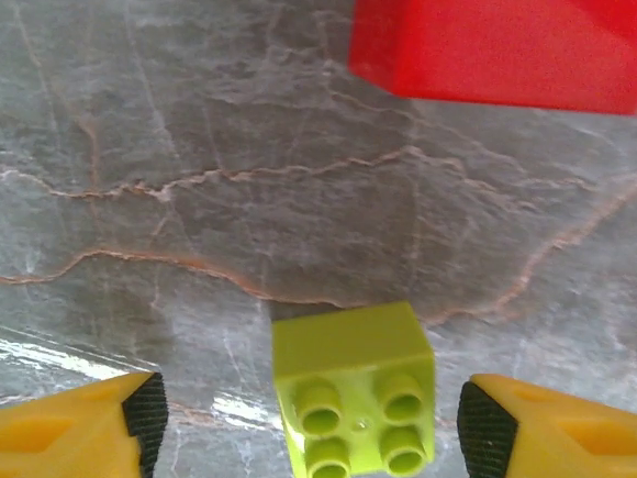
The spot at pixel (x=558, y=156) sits 3.5 in from the camera.
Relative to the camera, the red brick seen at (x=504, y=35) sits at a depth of 1.9 in.
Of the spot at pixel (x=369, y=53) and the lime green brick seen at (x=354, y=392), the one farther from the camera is the lime green brick seen at (x=354, y=392).
